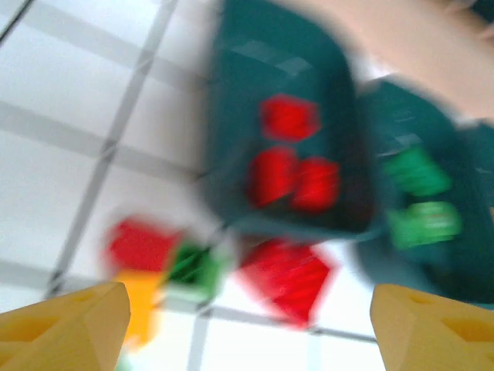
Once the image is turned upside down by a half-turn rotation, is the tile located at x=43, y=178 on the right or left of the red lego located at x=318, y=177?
Right.

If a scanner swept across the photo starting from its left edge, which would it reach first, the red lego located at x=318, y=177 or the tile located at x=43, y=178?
The tile.

